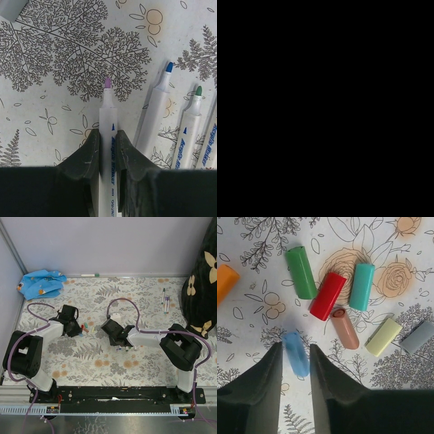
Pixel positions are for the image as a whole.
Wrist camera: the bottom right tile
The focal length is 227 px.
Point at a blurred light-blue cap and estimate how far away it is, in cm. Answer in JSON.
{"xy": [295, 352], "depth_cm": 14.8}
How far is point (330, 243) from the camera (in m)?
0.139
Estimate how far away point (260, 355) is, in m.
0.156
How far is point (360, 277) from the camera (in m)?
0.147
